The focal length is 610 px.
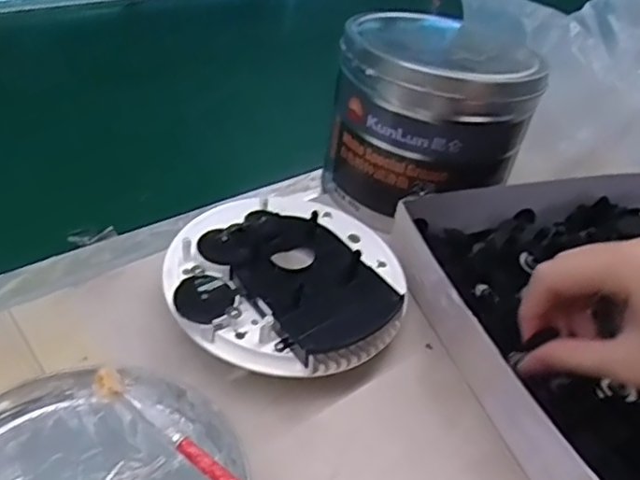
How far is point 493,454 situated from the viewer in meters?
0.28

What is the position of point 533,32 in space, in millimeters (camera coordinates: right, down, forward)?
(142, -139, 409)

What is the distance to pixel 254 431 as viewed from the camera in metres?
0.27

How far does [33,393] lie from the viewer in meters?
0.27

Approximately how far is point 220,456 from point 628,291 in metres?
0.18

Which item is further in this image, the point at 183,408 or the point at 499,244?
the point at 499,244

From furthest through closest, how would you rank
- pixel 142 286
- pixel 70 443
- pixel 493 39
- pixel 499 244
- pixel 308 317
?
pixel 493 39
pixel 499 244
pixel 142 286
pixel 308 317
pixel 70 443

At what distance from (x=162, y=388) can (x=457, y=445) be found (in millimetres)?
139

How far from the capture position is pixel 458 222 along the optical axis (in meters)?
0.39

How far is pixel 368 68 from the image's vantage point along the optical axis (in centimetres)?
35.3

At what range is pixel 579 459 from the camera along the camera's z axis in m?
0.24

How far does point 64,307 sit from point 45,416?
7.0 centimetres

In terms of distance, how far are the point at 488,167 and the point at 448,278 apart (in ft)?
0.34

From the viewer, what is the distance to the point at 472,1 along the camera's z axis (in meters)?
0.43

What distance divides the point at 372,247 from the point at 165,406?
14.5 centimetres

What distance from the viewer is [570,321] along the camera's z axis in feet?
0.98

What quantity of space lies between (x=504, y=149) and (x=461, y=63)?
0.06m

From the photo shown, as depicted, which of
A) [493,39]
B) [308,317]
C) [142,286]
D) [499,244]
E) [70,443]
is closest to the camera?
[70,443]

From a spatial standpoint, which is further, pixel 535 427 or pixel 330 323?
pixel 330 323

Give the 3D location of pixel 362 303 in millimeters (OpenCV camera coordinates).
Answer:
(21, 32, 305)

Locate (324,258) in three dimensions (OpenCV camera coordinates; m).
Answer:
(0.002, 0.010, 0.321)

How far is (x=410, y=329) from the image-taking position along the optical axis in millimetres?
337

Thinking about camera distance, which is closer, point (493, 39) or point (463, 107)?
point (463, 107)
